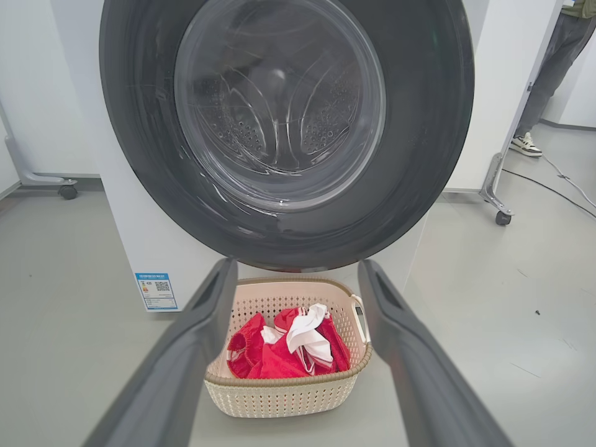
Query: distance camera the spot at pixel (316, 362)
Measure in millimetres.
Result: 508
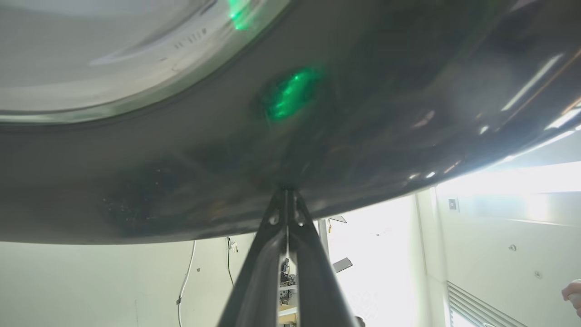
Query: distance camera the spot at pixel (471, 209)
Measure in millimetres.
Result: 2294
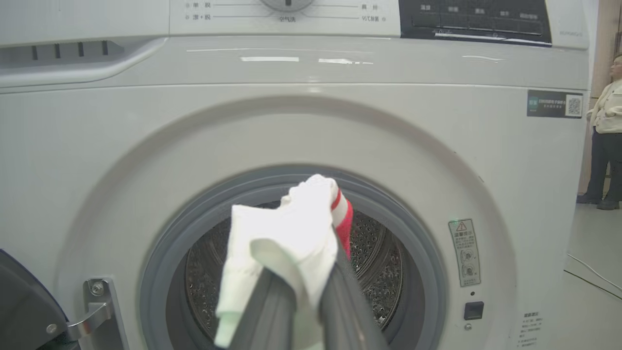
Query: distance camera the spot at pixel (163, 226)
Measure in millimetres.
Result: 220
